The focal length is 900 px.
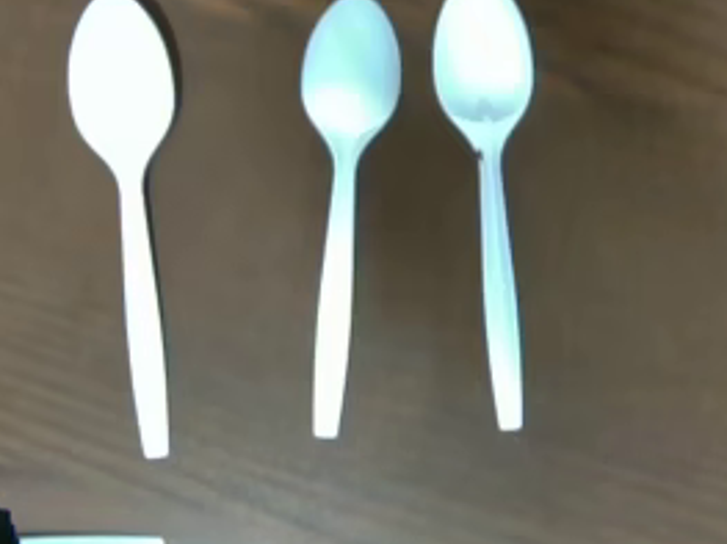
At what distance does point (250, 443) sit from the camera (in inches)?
12.80

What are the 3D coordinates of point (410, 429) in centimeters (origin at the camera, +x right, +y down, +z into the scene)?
(1.7, 5.6, 32.4)

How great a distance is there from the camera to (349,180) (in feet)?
1.103

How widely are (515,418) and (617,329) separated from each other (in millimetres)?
50

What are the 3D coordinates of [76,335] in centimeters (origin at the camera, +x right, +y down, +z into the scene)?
(-10.3, 2.3, 33.3)

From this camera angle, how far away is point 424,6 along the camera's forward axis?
0.349 metres

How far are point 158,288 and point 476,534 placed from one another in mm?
144

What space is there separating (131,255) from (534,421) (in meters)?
0.158

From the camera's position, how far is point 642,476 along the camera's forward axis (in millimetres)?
319

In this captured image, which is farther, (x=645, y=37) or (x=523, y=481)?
(x=645, y=37)

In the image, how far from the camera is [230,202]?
0.338 meters

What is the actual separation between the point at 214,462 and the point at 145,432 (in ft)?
0.088

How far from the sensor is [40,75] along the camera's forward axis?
34.8 centimetres

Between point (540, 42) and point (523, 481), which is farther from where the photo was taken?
point (540, 42)

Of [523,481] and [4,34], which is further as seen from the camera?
[4,34]

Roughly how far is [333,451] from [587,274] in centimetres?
11.3

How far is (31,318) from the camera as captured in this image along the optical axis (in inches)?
13.14

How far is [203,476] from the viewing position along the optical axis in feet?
1.062

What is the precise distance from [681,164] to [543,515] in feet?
0.464

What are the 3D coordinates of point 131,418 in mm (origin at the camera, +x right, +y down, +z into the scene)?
(-81, 52, 327)

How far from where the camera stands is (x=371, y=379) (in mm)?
327
